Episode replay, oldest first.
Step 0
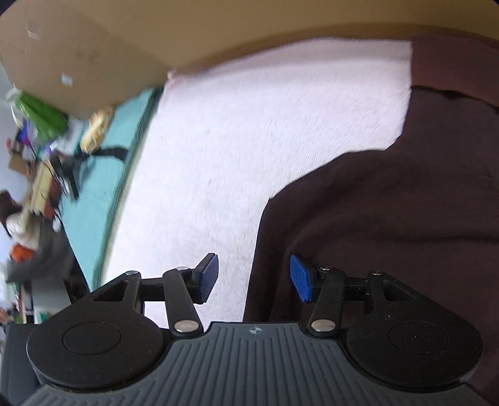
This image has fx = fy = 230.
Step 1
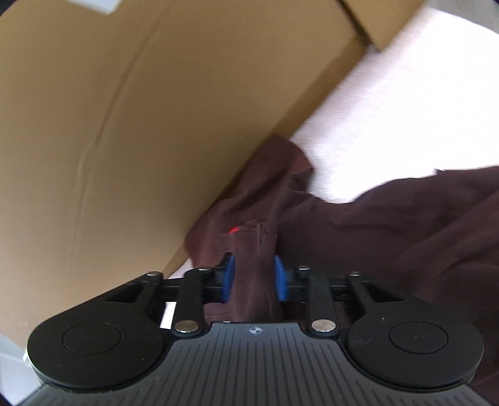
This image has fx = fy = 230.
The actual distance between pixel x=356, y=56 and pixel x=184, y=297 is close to 8.5 inches.
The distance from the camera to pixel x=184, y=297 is 2.9 inches.
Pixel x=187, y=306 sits 2.6 inches from the camera.
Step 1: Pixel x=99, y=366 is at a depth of 1.5 inches.
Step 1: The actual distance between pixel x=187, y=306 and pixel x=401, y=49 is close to 8.6 inches.
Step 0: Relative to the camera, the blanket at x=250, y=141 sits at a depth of 8.8 inches.
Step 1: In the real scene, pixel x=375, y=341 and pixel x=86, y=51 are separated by 9.1 inches, point to point.
